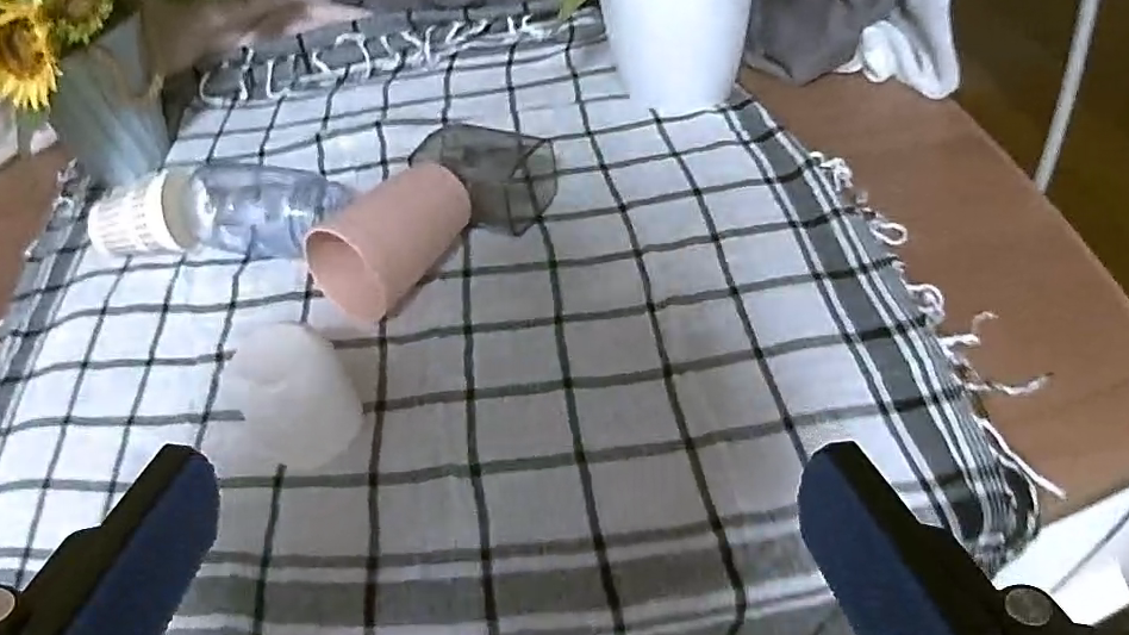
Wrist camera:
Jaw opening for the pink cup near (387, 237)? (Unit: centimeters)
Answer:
6.5 centimeters, roughly.
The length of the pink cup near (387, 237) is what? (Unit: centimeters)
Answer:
I'd put the pink cup near (387, 237) at 12.0 centimeters.
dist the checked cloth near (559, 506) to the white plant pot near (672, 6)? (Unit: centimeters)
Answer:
They're about 38.7 centimeters apart.
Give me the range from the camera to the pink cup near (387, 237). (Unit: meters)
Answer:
0.454 meters.
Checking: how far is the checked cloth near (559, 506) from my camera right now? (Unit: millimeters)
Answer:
Approximately 358 millimeters.
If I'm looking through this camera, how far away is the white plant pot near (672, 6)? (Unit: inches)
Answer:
About 21.6 inches.
